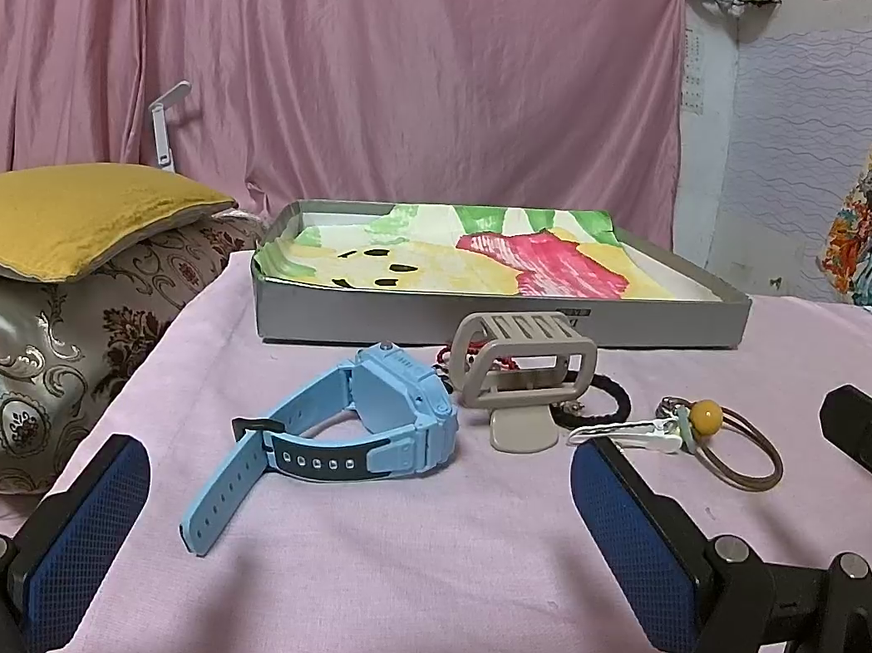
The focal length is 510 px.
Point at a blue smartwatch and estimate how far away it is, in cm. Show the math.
Position in the image: (399, 398)
Edge pixels: (208, 480), (446, 391)
Size in the image = sqrt((446 - 208)**2 + (480 - 391)**2) = 254 px
Actual size ~ 8.9 cm
Depth = focal length * actual size / size in the image = 510 * 8.9 / 254 = 17.9 cm
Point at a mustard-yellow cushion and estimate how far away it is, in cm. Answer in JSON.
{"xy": [47, 225], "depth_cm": 48.4}
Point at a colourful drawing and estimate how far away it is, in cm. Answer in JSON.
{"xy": [417, 247], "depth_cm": 47.0}
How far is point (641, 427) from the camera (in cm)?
21.0
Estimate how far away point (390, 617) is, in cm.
12.8
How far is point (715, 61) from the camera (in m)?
1.21
